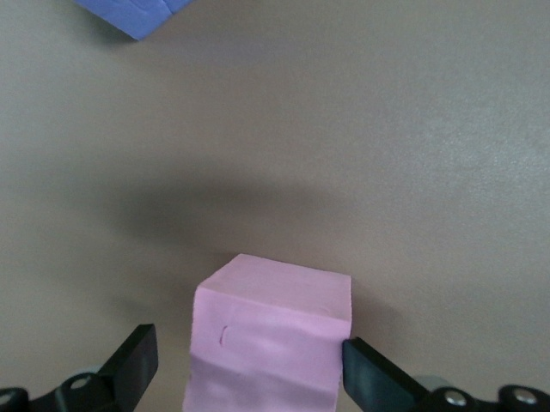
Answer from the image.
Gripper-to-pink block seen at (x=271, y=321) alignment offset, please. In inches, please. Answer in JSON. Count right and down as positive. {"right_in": 0.3, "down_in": -0.8}
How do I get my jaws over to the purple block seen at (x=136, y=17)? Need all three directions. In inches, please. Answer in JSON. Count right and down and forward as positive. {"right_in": -2.5, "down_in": -6.2, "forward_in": 1.0}
